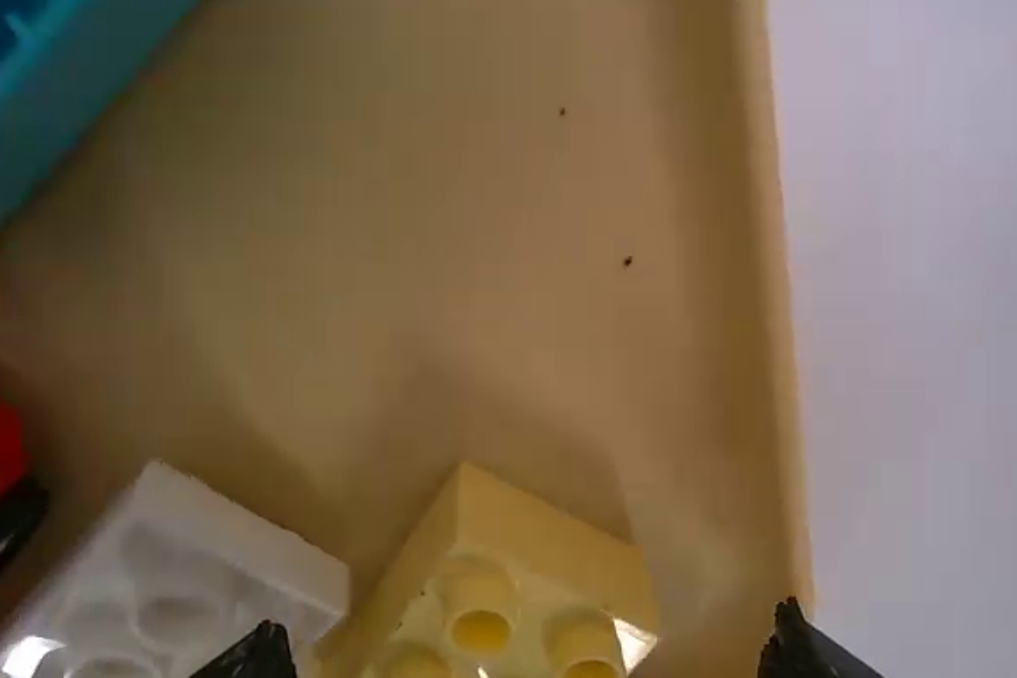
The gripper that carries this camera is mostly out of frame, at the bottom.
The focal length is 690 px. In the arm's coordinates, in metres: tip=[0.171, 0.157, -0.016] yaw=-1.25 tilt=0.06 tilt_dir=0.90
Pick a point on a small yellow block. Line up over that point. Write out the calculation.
Small yellow block: at (530, 632)
Spot straight below the gripper: (520, 661)
Error right in the picture ~ 0.002 m
Error up in the picture ~ 0.005 m
Picture right, in the arm's axes = (cos(yaw), sin(yaw)) = (cos(-1.25), sin(-1.25)) = (0.315, -0.949)
Picture up, in the arm's axes = (-sin(yaw), cos(yaw)) = (0.949, 0.315)
Move = error right * picture right + error up * picture up = 0.002 * (0.315, -0.949) + 0.005 * (0.949, 0.315) = (0.005, 0.000) m
Target = tip + move = (0.171, 0.157) + (0.005, 0.000) = (0.176, 0.157) m
Distance to move = sqrt(0.005**2 + 0.000**2) = 0.005 m
Lined up before the move (within 0.02 m)? 0.005 < 0.02, so yes
